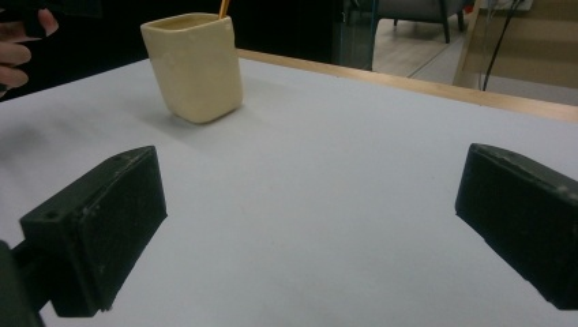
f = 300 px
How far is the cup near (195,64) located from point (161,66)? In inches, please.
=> 1.8 inches
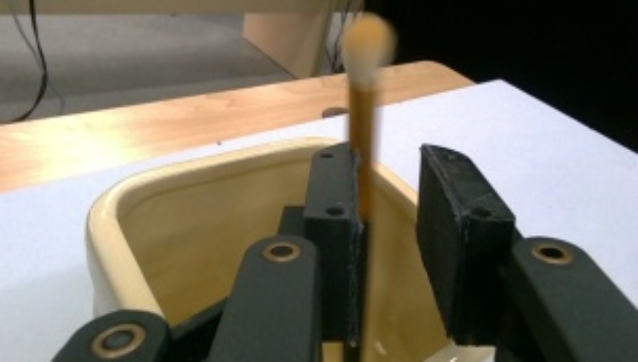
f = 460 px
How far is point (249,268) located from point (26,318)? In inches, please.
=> 7.1 inches
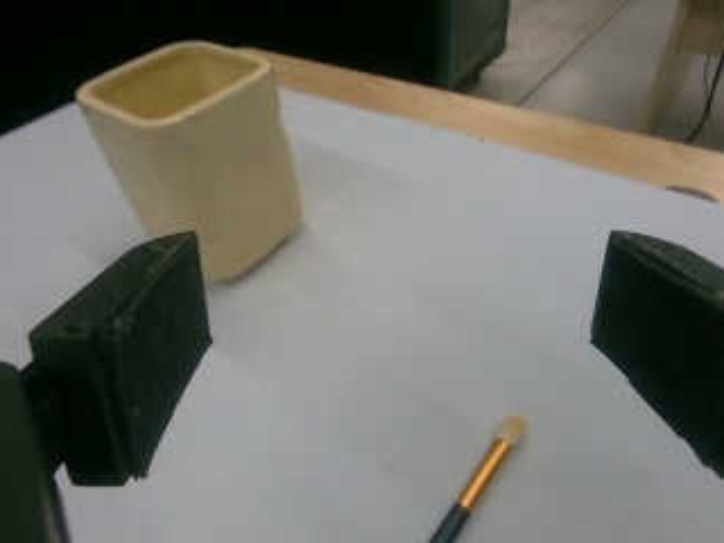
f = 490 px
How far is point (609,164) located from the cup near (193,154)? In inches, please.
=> 12.5 inches
